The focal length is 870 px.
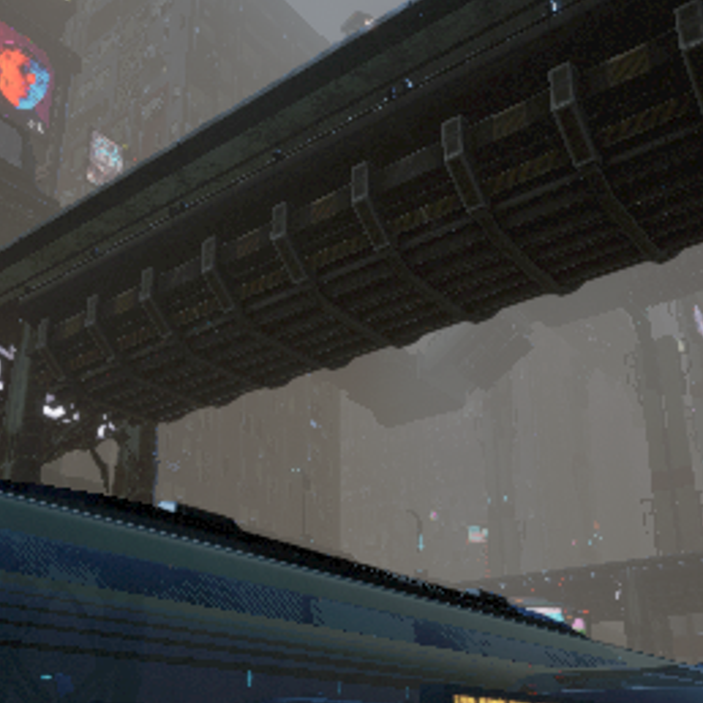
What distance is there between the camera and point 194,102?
193ft

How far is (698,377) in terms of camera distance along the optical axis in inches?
2362

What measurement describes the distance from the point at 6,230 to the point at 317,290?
25679 mm

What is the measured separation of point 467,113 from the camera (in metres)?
10.6

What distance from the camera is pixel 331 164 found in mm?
11557

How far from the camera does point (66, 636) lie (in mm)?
29025

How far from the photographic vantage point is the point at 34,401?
1521cm

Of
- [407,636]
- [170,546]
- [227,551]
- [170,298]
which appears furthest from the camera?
[170,298]

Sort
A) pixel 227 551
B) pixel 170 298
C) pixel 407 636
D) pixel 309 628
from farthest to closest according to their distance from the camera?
pixel 309 628 > pixel 170 298 > pixel 407 636 > pixel 227 551

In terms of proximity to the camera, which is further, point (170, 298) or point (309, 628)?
point (309, 628)

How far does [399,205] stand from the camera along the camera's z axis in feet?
36.1

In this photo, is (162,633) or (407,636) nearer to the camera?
(407,636)

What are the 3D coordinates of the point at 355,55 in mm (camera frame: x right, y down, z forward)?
(28, -3464, 10847)

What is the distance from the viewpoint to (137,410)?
15.8 m

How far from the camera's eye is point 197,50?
60.6 meters

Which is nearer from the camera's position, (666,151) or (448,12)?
(666,151)

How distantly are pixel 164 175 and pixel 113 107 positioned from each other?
54.3 metres

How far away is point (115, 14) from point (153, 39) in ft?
32.0

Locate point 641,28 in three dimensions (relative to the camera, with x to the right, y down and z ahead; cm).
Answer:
(298, -327, 949)

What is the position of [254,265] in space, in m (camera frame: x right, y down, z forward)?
(-1.38, -1.16, 12.46)

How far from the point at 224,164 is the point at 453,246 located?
147 inches

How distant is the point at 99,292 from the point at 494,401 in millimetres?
56357

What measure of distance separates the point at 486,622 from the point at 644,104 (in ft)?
20.3
